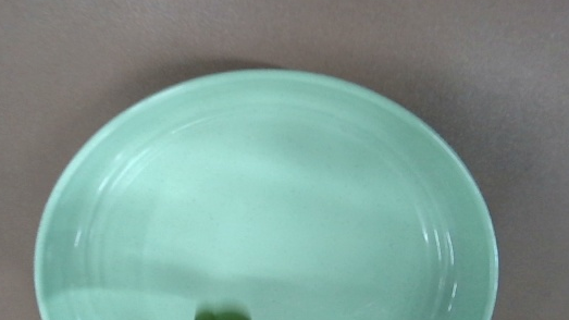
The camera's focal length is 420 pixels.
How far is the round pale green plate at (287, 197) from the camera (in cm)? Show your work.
Actual size ≈ 19.0 cm
Opposite edges: (42, 319), (481, 198)
Size in pixels = √((481 − 42)² + (319 − 198)²) = 455 px
Distance = focal length × actual size / size in pixels = 420 × 19.0 / 455 = 17.5 cm
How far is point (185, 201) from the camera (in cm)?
19.1
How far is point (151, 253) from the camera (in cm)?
20.1
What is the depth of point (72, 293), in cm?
19.3
